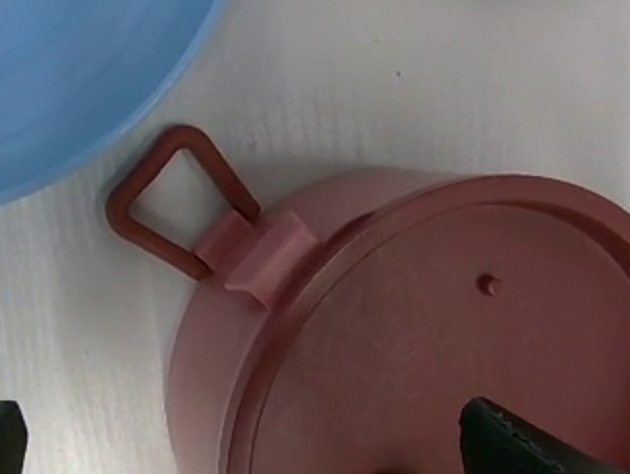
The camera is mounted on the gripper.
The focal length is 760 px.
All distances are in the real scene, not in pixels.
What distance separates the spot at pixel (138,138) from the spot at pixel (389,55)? 0.084 m
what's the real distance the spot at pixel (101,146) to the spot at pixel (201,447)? 0.084 m
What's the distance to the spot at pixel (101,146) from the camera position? 0.196 m
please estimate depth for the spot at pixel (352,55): 0.245 m
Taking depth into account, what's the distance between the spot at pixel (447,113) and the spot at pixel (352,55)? 0.039 m
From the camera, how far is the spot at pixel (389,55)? 0.250 m
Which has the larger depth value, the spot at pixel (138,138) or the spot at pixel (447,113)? the spot at pixel (447,113)
